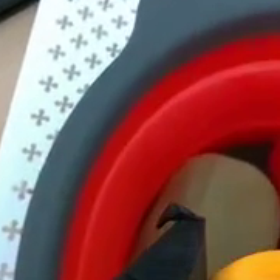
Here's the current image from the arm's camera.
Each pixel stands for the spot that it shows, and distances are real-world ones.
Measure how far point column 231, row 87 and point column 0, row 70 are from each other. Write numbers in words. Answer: twenty-three centimetres
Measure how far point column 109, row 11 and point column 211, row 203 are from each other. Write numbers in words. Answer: twelve centimetres
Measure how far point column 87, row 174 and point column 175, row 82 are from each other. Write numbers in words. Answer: five centimetres
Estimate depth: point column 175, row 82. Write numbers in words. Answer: sixteen centimetres
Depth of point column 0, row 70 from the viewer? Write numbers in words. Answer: thirty-seven centimetres
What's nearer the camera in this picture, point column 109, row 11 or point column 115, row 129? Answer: point column 115, row 129
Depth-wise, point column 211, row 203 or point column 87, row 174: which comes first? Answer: point column 87, row 174
